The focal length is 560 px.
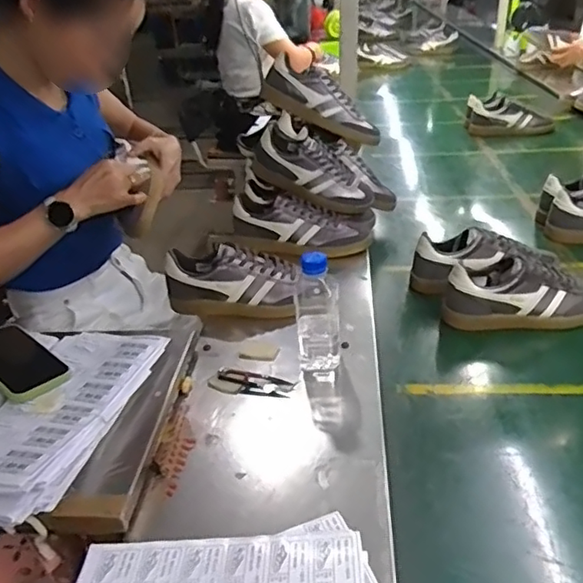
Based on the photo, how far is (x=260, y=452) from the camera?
642mm

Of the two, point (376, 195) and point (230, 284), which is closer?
point (230, 284)

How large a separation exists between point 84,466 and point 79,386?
10.6cm

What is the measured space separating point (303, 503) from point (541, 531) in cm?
24.5

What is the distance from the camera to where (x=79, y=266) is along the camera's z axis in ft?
3.290

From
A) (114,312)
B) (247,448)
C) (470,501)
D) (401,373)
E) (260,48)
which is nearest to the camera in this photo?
(470,501)

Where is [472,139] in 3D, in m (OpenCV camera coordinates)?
(0.550, -0.458, 1.702)

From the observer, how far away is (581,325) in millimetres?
842

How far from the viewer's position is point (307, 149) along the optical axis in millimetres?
1052

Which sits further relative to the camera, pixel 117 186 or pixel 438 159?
pixel 438 159

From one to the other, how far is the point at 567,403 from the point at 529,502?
0.175 meters

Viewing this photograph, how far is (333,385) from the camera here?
0.741 meters

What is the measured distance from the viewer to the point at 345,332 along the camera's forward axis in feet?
2.719

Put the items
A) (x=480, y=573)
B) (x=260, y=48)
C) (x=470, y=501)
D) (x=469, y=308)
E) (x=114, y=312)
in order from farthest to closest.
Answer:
(x=260, y=48) → (x=114, y=312) → (x=469, y=308) → (x=470, y=501) → (x=480, y=573)

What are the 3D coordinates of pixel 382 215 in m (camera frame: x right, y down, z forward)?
(0.210, -0.171, 1.280)

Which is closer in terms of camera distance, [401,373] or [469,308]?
[401,373]

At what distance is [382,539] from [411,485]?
0.088 meters

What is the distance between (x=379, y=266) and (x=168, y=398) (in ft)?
1.743

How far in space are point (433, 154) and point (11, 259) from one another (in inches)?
47.75

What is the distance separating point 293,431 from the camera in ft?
2.204

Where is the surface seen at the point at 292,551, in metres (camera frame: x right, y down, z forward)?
(0.001, 0.239, 0.507)

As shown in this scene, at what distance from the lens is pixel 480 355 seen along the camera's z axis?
2.800 feet

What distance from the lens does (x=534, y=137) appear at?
1.749m
